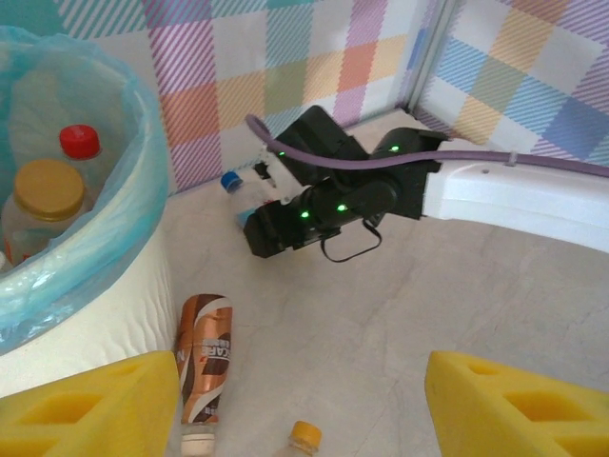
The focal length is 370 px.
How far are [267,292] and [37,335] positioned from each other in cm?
33.4

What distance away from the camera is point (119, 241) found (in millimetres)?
214

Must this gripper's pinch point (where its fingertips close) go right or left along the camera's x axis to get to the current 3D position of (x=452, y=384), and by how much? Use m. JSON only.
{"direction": "right", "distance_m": 0.032}

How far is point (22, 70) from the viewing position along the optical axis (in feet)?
1.022

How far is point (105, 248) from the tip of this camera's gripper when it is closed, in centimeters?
15.7

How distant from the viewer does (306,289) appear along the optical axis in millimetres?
528

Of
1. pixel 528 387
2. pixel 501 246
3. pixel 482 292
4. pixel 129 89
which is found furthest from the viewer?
pixel 501 246

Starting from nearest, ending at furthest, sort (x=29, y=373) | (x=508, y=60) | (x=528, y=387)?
(x=528, y=387) < (x=29, y=373) < (x=508, y=60)

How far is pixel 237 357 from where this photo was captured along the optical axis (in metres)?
0.455

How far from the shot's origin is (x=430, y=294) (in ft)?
1.790

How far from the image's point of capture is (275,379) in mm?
443

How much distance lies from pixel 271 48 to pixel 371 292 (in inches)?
15.79

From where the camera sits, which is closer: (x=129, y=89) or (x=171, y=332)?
(x=129, y=89)

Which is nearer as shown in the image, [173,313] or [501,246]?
[173,313]

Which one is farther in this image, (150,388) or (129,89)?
(129,89)

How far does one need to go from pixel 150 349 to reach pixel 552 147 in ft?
2.568

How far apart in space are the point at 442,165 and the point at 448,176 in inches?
0.43

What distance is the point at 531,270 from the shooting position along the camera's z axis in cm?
59.7

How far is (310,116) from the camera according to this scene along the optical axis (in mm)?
365

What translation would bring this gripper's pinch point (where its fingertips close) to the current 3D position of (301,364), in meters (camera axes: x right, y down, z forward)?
(0.002, 0.130, 0.365)

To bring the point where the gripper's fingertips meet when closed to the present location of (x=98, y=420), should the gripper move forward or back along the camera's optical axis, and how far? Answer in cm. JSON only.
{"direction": "back", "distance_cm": 3.2}

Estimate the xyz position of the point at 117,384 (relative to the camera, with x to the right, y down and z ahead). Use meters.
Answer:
(-0.035, 0.030, 0.072)

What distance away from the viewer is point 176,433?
39.1 centimetres

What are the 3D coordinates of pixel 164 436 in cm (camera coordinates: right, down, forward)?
(-3.1, 4.8, 8.6)

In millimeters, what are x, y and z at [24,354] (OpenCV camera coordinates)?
(-156, 71, 209)

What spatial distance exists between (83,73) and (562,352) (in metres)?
0.646

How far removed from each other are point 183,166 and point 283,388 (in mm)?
385
